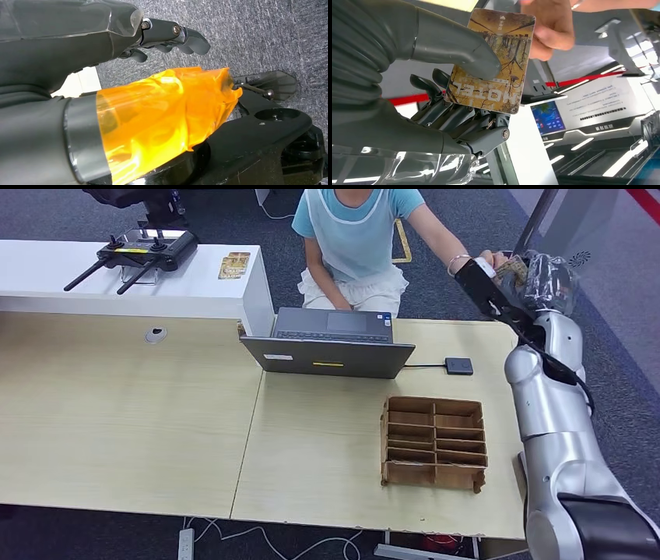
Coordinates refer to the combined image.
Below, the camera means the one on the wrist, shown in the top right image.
Q1. The surface at (525, 101) is how far from the camera? I need it in centimetres. No need to be exact.
A1. Roughly 115 centimetres from the viewpoint.

Q2. Is the surface at (530, 79) less than 90 centimetres from the camera? Return a boolean.
A2. False

Q3. How far is the surface at (649, 29) from where the picture was taken? I need it in centimetres. No need to be exact.
A3. 136 centimetres or so.

